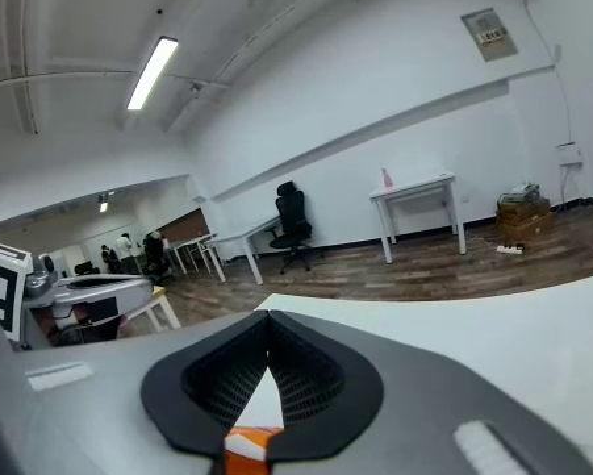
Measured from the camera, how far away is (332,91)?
180.9 cm

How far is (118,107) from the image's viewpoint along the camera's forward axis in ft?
6.125

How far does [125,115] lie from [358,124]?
3.332 metres

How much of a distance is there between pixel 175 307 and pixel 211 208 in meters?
1.909

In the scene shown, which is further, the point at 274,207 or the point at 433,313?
the point at 274,207

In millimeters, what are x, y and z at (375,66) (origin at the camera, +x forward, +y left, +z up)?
(1504, -834, 1653)

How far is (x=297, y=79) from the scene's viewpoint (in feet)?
6.224

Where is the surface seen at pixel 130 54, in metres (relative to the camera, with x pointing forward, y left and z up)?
(1.192, 1.804, 2.025)

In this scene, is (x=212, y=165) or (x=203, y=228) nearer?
(x=212, y=165)

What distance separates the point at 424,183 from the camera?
1.439 metres

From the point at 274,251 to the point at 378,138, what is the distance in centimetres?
227.8

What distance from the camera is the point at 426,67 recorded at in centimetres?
130.2

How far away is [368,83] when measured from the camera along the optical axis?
5.297ft

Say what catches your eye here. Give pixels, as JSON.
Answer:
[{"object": "box", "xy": [246, 461]}]

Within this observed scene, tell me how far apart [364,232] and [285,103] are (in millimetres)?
1849

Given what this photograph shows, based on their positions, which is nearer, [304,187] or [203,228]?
[304,187]

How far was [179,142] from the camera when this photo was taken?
3073 millimetres

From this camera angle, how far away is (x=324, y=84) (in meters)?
1.808
